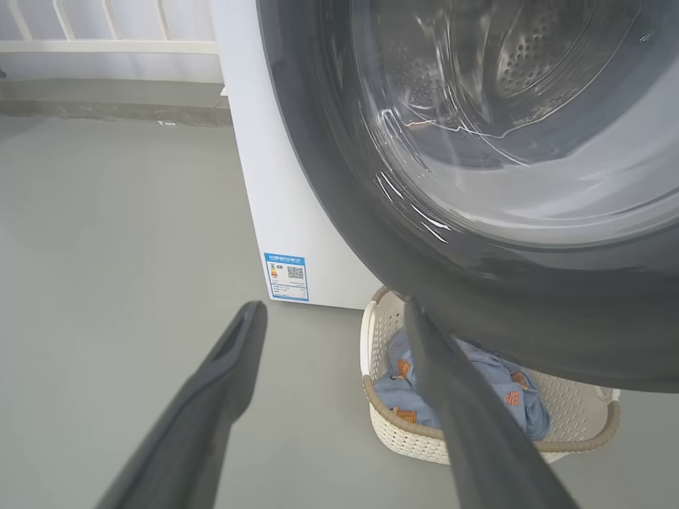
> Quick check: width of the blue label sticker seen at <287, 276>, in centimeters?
6.3 cm or so.
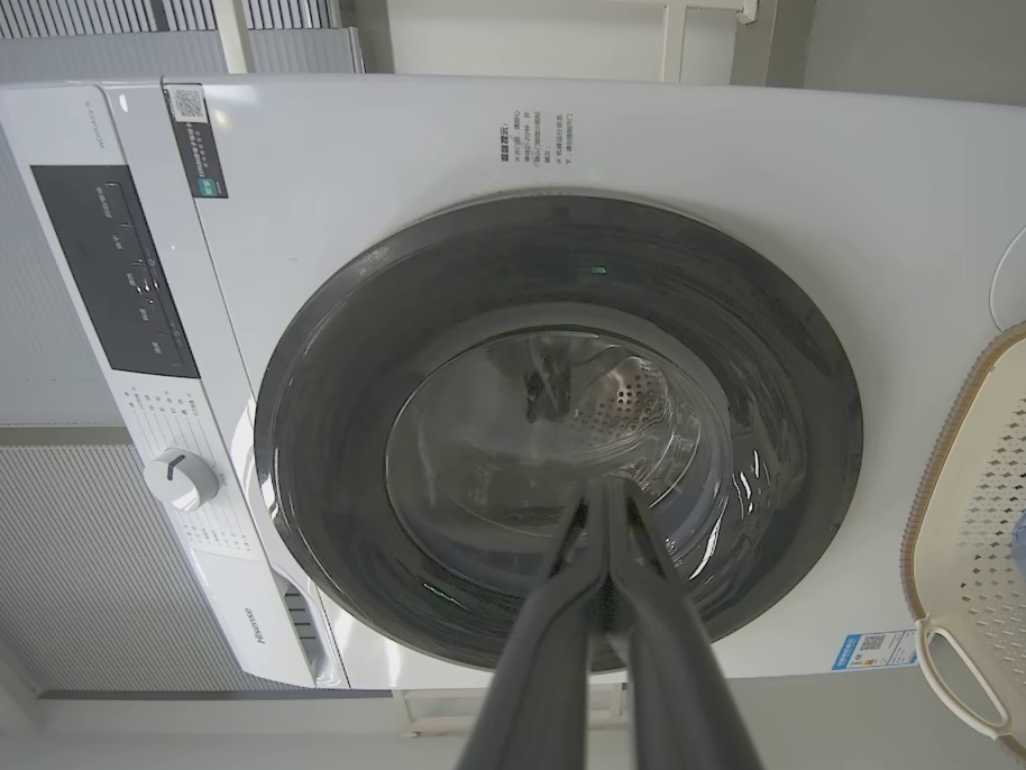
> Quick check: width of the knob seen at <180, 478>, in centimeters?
5.1 cm or so.
